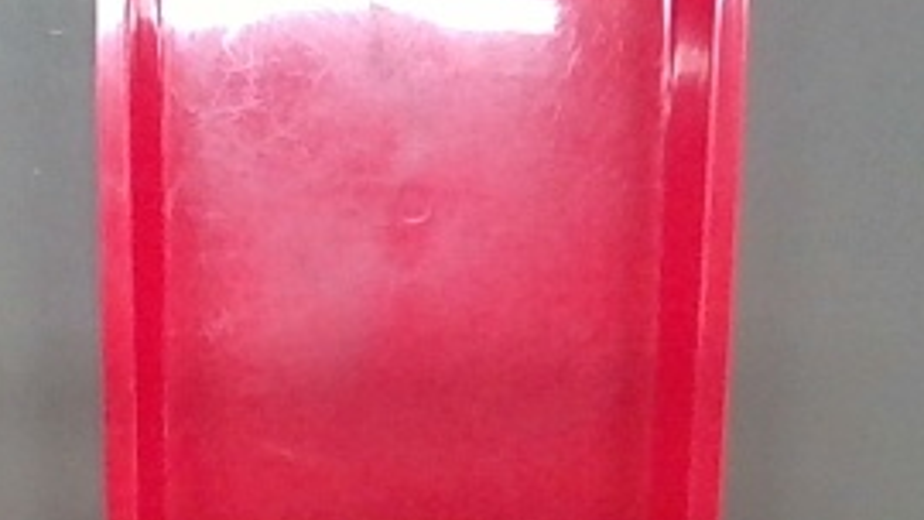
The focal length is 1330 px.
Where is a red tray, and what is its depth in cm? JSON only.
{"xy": [422, 302], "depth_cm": 58.5}
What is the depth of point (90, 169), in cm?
57.7
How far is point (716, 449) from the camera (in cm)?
57.4
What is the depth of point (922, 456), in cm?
59.5
